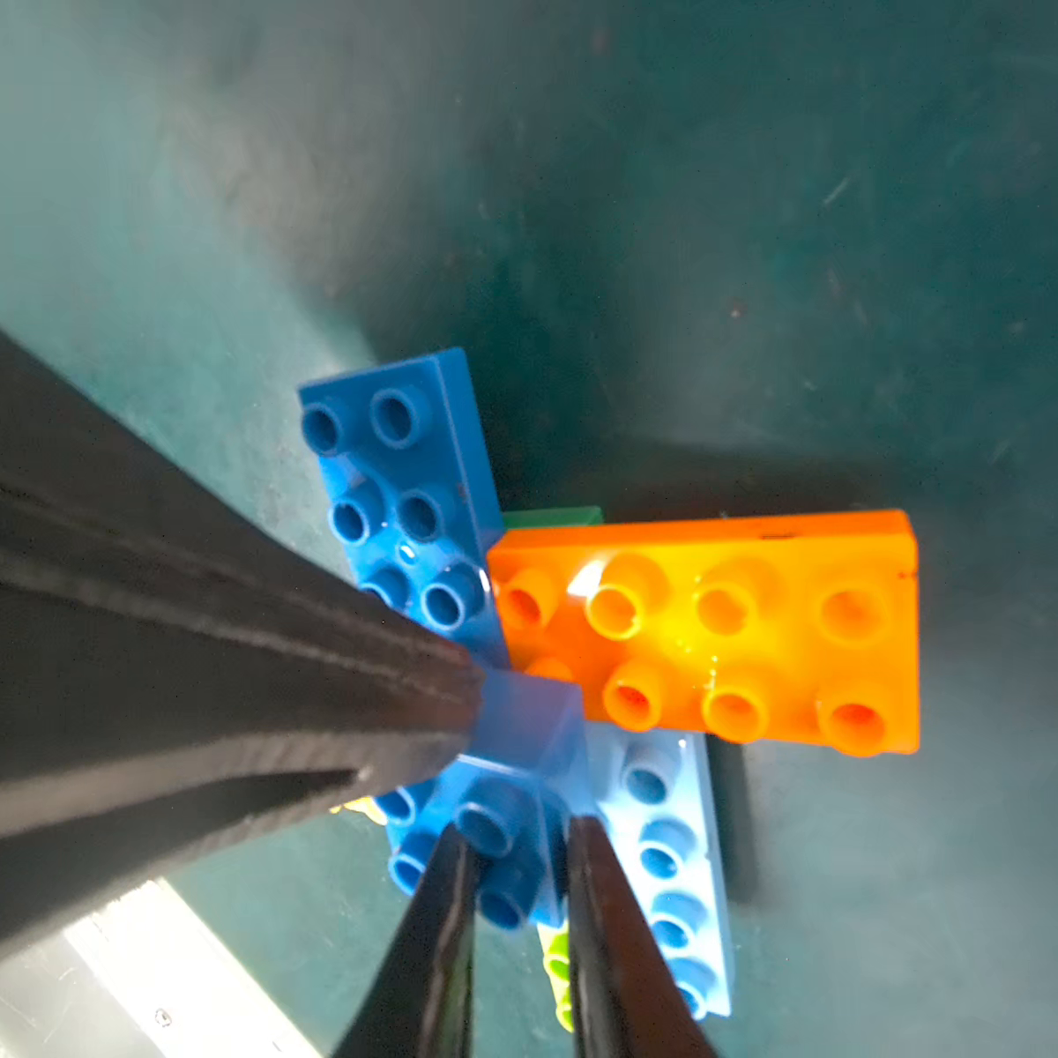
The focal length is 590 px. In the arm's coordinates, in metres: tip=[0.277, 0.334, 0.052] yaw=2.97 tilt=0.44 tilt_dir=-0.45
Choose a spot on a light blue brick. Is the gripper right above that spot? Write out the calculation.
Light blue brick: pixel (663, 853)
Where the gripper would land: (500, 862)
Error right in the image ≈ 0.022 m
Error up in the image ≈ -0.012 m
Image right, in the arm's axes = (cos(yaw), sin(yaw)) = (cos(2.97), sin(2.97)) = (-0.985, 0.171)
Image up, in the arm's axes = (-sin(yaw), cos(yaw)) = (-0.171, -0.985)
Move = error right × image right + error up × image up = 0.022 × (-0.985, 0.171) + (-0.012) × (-0.171, -0.985) = (-0.020, 0.016) m
New position = tip + move = (0.277, 0.334) + (-0.020, 0.016) = (0.257, 0.350) m
Distance to move = √((-0.020)² + 0.016²) = 0.026 m
Lined up (within 0.02 m)? 0.026 ≥ 0.02, so no
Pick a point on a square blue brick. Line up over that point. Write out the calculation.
Square blue brick: pixel (531, 725)
Where the gripper would land: (500, 862)
Error right in the image ≈ 0.002 m
Error up in the image ≈ 0.021 m
Image right, in the arm's axes = (cos(yaw), sin(yaw)) = (cos(2.97), sin(2.97)) = (-0.985, 0.171)
Image up, in the arm's axes = (-sin(yaw), cos(yaw)) = (-0.171, -0.985)
Move = error right × image right + error up × image up = 0.002 × (-0.985, 0.171) + 0.021 × (-0.171, -0.985) = (-0.006, -0.020) m
New position = tip + move = (0.277, 0.334) + (-0.006, -0.020) = (0.271, 0.314) m
Distance to move = √((-0.006)² + (-0.020)²) = 0.021 m
Already lined up (within 0.02 m)? 0.021 ≥ 0.02, so no
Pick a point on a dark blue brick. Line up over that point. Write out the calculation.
Dark blue brick: pixel (398, 478)
Where the gripper would land: (500, 862)
Error right in the image ≈ -0.029 m
Error up in the image ≈ 0.051 m
Image right, in the arm's axes = (cos(yaw), sin(yaw)) = (cos(2.97), sin(2.97)) = (-0.985, 0.171)
Image up, in the arm's axes = (-sin(yaw), cos(yaw)) = (-0.171, -0.985)
Move = error right × image right + error up × image up = -0.029 × (-0.985, 0.171) + 0.051 × (-0.171, -0.985) = (0.020, -0.055) m
New position = tip + move = (0.277, 0.334) + (0.020, -0.055) = (0.297, 0.279) m
Distance to move = √(0.020² + (-0.055)²) = 0.059 m
Already lined up (within 0.02 m)? 0.059 ≥ 0.02, so no
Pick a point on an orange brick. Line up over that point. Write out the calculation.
Orange brick: pixel (720, 632)
Where the gripper would land: (500, 862)
Error right in the image ≈ 0.027 m
Error up in the image ≈ 0.036 m
Image right, in the arm's axes = (cos(yaw), sin(yaw)) = (cos(2.97), sin(2.97)) = (-0.985, 0.171)
Image up, in the arm's axes = (-sin(yaw), cos(yaw)) = (-0.171, -0.985)
Move = error right × image right + error up × image up = 0.027 × (-0.985, 0.171) + 0.036 × (-0.171, -0.985) = (-0.033, -0.031) m
New position = tip + move = (0.277, 0.334) + (-0.033, -0.031) = (0.244, 0.303) m
Distance to move = √((-0.033)² + (-0.031)²) = 0.045 m
Already lined up (within 0.02 m)? 0.045 ≥ 0.02, so no
